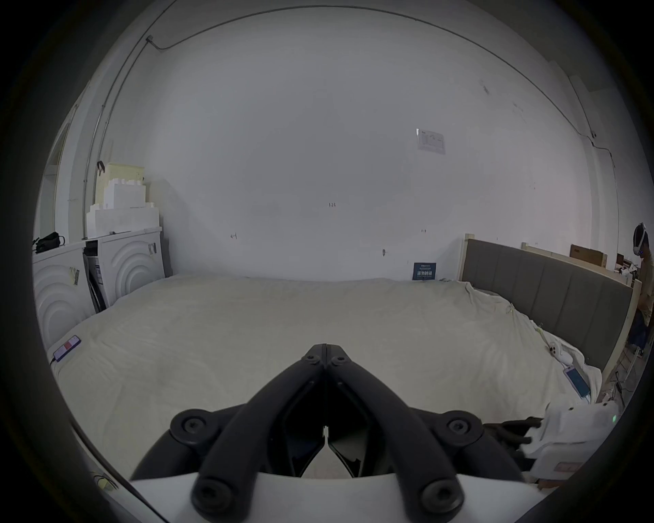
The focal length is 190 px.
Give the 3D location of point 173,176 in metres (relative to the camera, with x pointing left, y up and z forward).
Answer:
(1.181, 0.661, 1.074)

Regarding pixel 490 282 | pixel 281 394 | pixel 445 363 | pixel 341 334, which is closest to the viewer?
pixel 281 394

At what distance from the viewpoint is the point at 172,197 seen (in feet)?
3.638

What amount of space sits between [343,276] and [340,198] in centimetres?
49.0

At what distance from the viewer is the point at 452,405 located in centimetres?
29.3

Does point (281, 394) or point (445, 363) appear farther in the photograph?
point (445, 363)

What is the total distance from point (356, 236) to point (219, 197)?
3.104ft

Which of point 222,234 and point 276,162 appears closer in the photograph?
point 276,162

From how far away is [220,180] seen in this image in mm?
1095

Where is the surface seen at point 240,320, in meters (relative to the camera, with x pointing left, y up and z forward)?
(0.315, -0.212, 0.633)

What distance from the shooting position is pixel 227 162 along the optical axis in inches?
42.06

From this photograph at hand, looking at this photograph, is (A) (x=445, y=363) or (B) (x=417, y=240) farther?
(B) (x=417, y=240)

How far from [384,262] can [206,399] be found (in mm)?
1152

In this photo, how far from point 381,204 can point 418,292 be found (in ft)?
1.878

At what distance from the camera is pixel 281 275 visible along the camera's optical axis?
4.024 ft

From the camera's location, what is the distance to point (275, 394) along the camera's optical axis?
61mm

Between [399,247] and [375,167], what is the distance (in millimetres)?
535

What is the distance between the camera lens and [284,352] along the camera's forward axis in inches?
19.49

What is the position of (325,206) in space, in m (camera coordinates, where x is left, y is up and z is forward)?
(0.012, 0.341, 1.140)

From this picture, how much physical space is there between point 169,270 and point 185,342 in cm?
115.2

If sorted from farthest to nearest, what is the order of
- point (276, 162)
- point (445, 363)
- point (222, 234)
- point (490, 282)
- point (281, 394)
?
point (222, 234) → point (276, 162) → point (490, 282) → point (445, 363) → point (281, 394)

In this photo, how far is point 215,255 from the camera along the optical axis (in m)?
1.201

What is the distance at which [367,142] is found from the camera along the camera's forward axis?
1.049 metres
